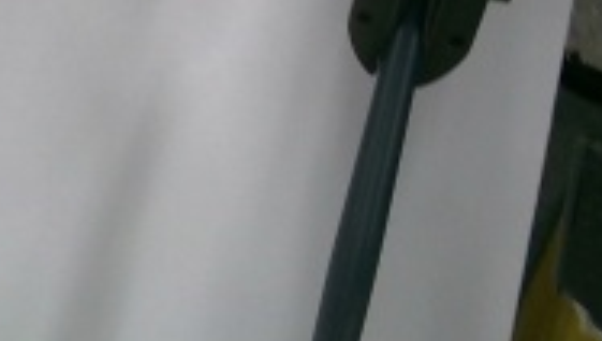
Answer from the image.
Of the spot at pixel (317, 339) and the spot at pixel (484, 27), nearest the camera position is the spot at pixel (317, 339).
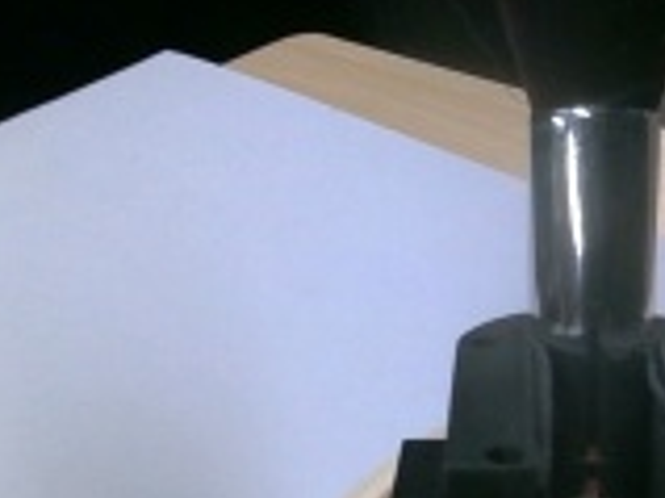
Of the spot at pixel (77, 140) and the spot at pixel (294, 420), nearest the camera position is the spot at pixel (294, 420).
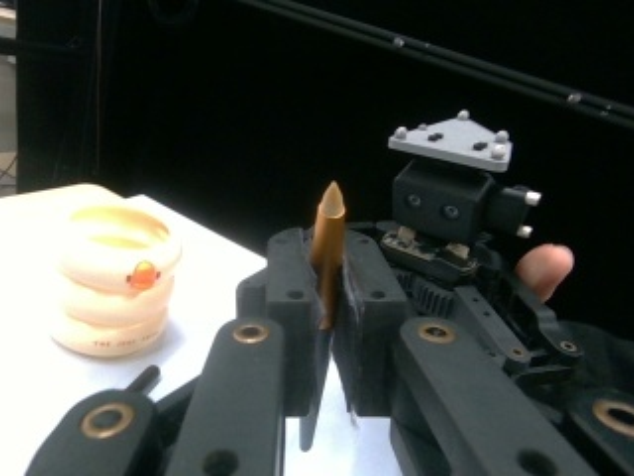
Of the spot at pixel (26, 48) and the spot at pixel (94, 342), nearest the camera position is the spot at pixel (94, 342).
